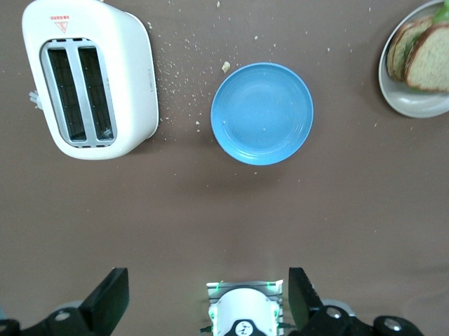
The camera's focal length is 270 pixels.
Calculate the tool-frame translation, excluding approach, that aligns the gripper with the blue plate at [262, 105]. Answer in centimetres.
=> 8.0 to the right and 15.8 up
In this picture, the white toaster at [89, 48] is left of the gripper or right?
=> left
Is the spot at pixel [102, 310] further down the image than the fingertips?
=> yes
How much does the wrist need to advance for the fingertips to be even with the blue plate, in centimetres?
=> 38.6
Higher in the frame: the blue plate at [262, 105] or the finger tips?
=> the blue plate at [262, 105]
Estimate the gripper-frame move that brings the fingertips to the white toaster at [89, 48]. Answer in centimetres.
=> 17.8 to the left, 21.1 up and 22.3 forward
